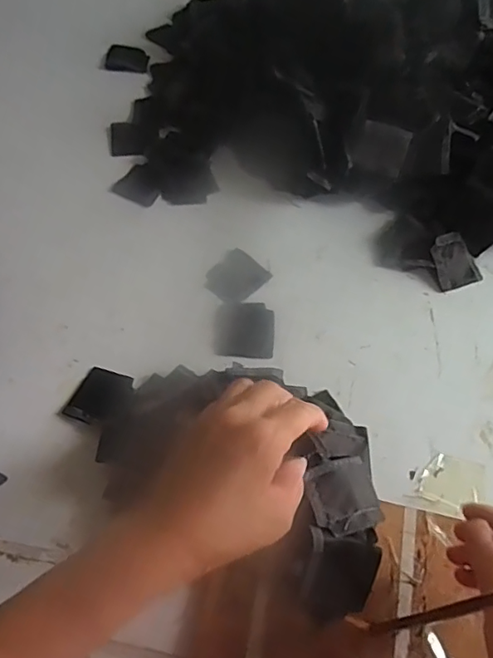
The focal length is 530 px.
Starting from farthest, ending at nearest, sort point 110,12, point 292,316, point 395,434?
point 110,12
point 292,316
point 395,434

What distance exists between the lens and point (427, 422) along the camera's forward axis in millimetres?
461

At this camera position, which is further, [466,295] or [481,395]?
[466,295]

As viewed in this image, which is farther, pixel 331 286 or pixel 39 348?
pixel 331 286

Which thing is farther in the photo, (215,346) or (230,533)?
(215,346)

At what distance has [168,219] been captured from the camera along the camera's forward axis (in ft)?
1.850

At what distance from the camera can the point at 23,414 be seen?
43.8 cm

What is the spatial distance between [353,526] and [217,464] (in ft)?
0.436

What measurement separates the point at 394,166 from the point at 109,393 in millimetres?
363

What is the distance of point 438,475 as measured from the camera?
0.437 m

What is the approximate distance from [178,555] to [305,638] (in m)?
0.152

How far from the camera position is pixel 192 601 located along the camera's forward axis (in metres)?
0.370

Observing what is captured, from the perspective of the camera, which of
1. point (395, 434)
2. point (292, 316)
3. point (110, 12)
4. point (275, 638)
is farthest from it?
point (110, 12)

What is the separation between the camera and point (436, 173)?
556 millimetres

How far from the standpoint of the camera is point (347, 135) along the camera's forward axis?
21.42 inches

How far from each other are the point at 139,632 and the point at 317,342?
27.3 centimetres

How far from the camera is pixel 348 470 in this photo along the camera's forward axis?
0.383 meters

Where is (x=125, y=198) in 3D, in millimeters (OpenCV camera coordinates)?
(-130, -139, 571)

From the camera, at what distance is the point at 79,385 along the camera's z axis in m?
0.456

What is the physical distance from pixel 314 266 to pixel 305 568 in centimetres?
28.8

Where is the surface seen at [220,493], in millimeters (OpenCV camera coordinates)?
(-14, 85, 274)

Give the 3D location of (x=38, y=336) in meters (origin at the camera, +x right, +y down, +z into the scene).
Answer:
(-0.187, 0.006, 0.479)

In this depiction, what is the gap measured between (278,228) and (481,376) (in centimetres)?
24.4
